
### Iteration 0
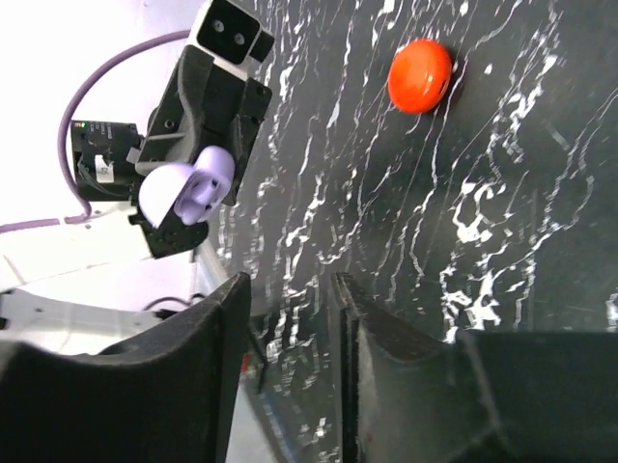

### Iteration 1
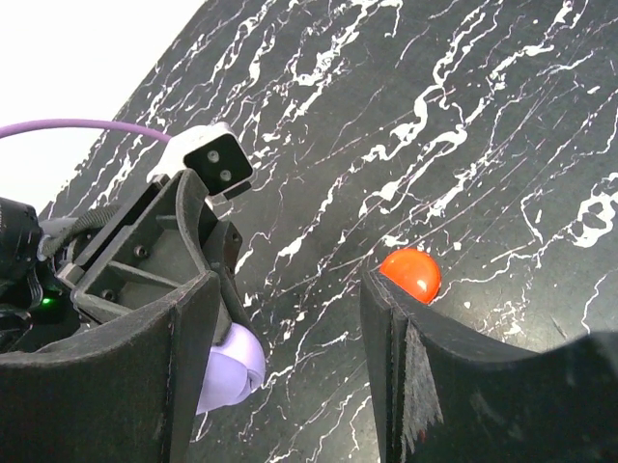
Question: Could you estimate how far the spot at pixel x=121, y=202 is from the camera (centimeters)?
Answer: 51.1

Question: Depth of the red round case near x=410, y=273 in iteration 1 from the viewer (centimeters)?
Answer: 30.4

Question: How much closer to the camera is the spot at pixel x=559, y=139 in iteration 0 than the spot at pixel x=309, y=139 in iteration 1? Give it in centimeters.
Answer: 20.8

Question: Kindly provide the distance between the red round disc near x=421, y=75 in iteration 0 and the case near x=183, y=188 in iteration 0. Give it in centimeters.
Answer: 17.5

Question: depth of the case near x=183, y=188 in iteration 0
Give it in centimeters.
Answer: 19.0

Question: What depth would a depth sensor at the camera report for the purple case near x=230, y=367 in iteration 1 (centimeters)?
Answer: 15.0

